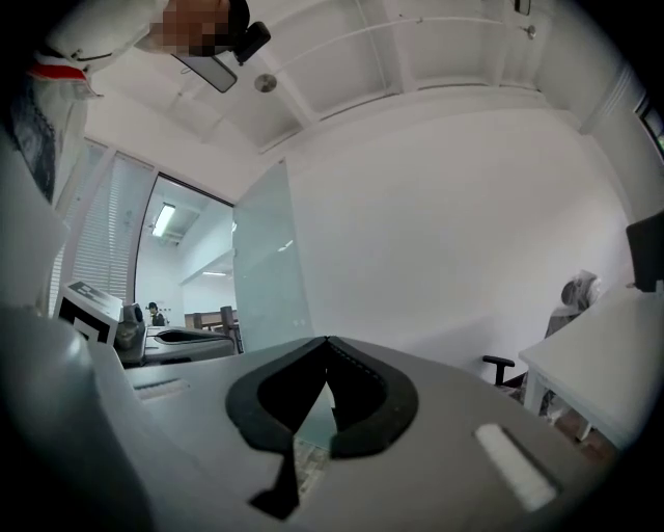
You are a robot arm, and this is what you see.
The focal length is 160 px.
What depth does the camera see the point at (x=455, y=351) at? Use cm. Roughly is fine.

about 88 cm

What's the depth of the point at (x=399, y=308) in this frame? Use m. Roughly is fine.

about 1.06 m

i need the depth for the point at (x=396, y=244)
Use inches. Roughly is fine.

about 44 in

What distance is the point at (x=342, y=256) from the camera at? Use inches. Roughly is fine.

about 49 in

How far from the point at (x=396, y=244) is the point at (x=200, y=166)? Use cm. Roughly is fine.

about 186 cm

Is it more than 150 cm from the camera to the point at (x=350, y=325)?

no

